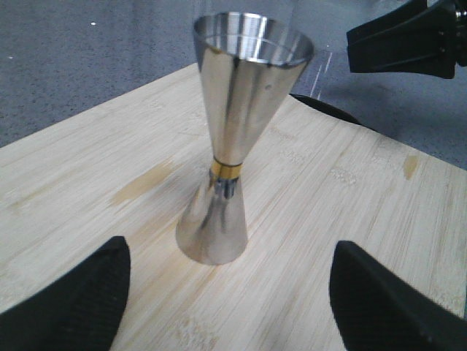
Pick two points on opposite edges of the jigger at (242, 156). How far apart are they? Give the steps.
Real size ≈ 12.1 cm
Opposite edges: (234, 259), (255, 14)
Apparent size = √((255 − 234)² + (259 − 14)²) = 246 px
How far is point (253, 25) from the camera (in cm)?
14.8
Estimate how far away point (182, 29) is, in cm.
49.2
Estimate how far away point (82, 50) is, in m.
0.394
